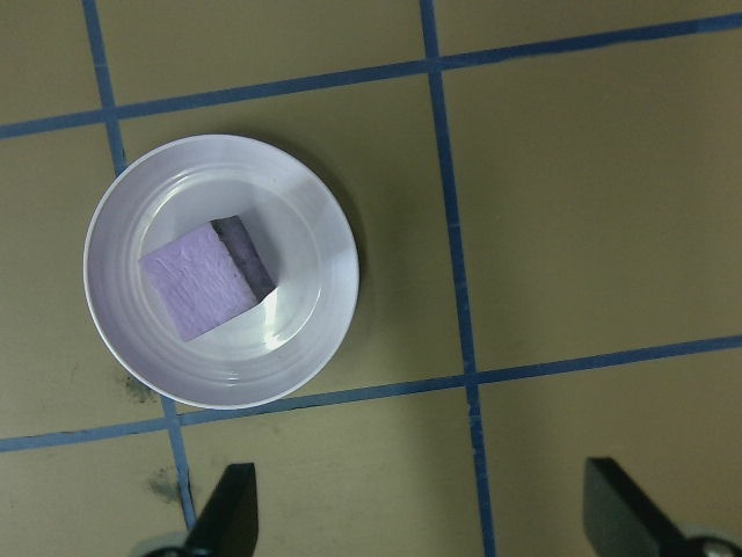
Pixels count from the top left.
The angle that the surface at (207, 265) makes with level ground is 3°.
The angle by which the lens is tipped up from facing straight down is 8°.
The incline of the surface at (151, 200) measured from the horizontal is 32°.
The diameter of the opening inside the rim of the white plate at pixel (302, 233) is 7.1 inches.
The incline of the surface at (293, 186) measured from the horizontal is 31°.
